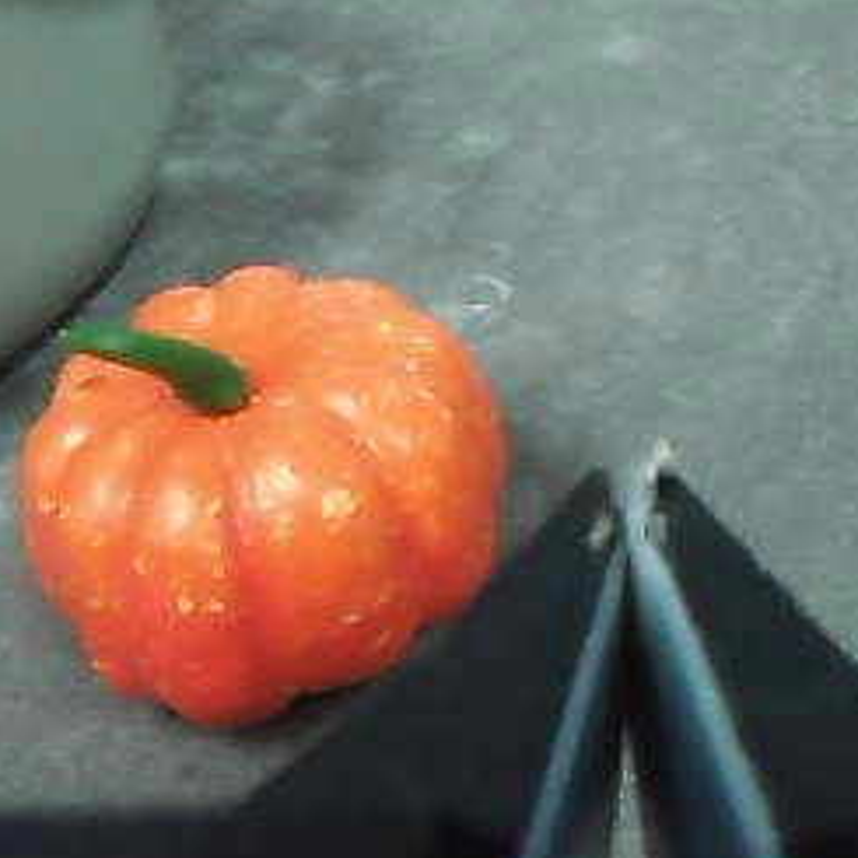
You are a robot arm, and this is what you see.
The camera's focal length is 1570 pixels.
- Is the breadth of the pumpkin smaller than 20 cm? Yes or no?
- yes
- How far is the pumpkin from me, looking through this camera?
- around 25.1 cm
